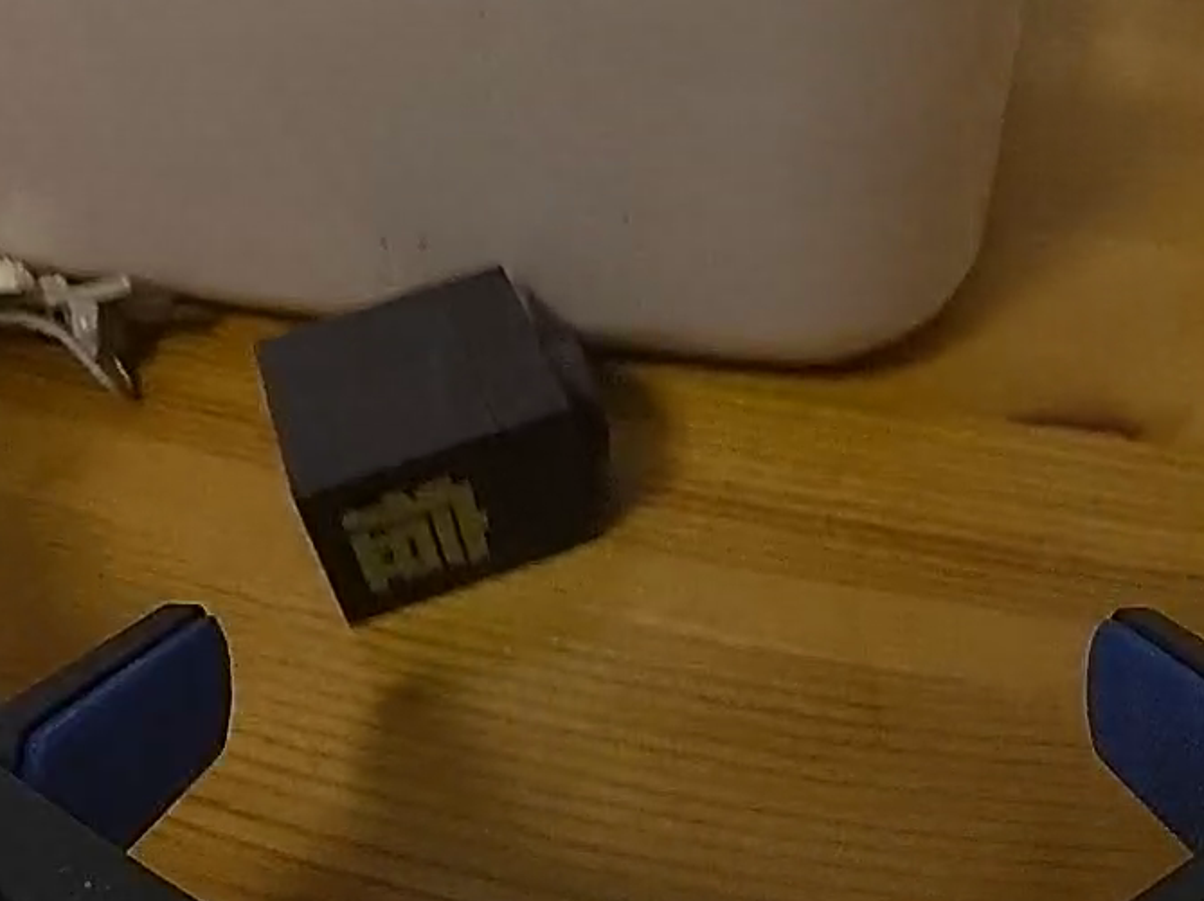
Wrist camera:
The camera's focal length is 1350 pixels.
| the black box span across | 0.04 m |
